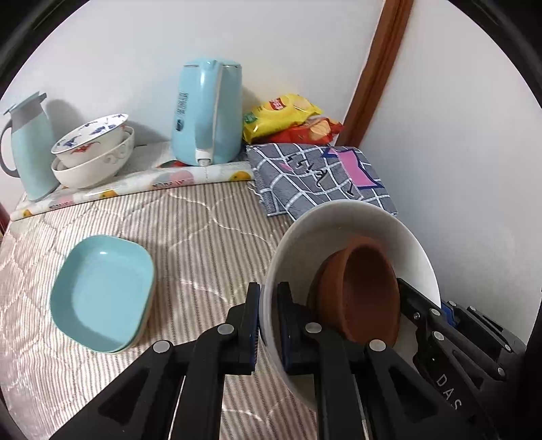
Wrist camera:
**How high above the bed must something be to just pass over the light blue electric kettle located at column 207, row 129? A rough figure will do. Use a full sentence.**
Measured up from the bed, the highest point of the light blue electric kettle located at column 207, row 129 is at 21 centimeters.

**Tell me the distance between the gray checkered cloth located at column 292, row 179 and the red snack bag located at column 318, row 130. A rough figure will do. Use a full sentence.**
The straight-line distance between the gray checkered cloth located at column 292, row 179 and the red snack bag located at column 318, row 130 is 15 centimeters.

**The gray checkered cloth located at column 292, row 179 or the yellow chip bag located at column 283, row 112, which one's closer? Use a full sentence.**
When the yellow chip bag located at column 283, row 112 and the gray checkered cloth located at column 292, row 179 are compared by distance to the camera, the closer is the gray checkered cloth.

